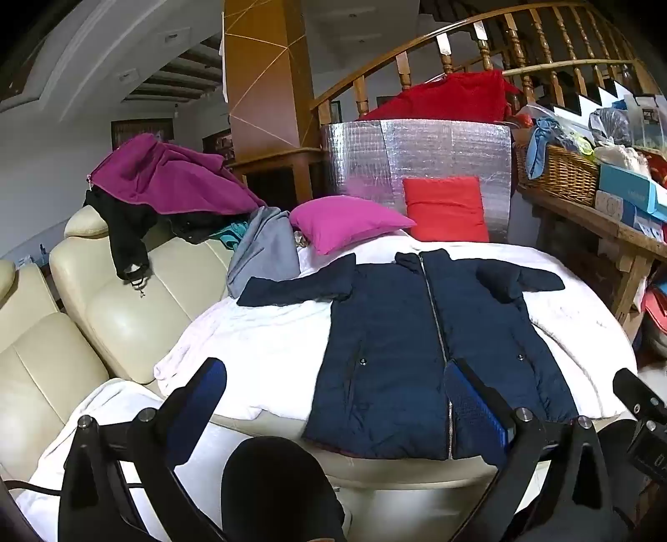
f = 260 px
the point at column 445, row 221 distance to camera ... 1.060 m
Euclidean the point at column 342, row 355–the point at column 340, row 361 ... 0.017 m
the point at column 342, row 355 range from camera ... 0.467 m
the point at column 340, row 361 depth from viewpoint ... 0.452 m
